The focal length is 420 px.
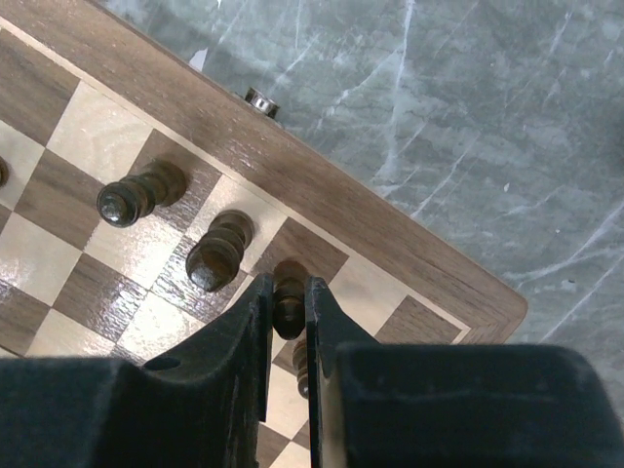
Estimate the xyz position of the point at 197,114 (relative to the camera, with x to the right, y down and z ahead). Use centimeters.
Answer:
(-4.3, -4.5, 15.8)

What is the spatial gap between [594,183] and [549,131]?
3.5cm

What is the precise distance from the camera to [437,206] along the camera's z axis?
0.646ft

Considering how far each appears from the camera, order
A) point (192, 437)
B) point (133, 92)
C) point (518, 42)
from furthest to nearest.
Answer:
point (518, 42)
point (133, 92)
point (192, 437)

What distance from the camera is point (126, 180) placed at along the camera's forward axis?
127 mm

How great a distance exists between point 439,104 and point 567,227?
0.287 feet

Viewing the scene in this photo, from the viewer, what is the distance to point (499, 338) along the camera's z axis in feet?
0.620

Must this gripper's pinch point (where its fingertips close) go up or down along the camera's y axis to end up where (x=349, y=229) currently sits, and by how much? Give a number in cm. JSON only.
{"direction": "up", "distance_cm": 2.0}

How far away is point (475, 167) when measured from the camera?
0.192 meters

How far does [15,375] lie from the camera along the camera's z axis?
1.29 inches

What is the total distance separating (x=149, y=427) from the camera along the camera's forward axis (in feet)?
0.134

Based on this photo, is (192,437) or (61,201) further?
(61,201)

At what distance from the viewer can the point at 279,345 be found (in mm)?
186

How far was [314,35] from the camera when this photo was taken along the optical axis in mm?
175

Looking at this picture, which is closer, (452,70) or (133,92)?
(133,92)

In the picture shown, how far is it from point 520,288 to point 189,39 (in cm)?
19.1

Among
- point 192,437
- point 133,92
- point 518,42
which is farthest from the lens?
point 518,42

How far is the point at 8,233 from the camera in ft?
0.551

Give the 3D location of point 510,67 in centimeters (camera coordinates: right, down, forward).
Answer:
(8.5, -7.1, 18.1)

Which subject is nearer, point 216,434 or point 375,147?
point 216,434

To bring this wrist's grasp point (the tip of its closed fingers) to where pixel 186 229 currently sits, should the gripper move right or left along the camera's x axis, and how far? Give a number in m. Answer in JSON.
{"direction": "left", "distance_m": 0.044}

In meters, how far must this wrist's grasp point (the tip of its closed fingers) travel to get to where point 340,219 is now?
0.038

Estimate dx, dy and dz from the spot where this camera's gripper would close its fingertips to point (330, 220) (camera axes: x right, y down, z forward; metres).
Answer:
(0.014, -0.023, 0.022)

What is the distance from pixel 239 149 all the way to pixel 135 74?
0.151 feet

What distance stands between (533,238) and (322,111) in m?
0.118

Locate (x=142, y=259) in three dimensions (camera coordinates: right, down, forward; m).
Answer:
(-0.070, 0.011, 0.173)

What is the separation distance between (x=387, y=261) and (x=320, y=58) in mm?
90
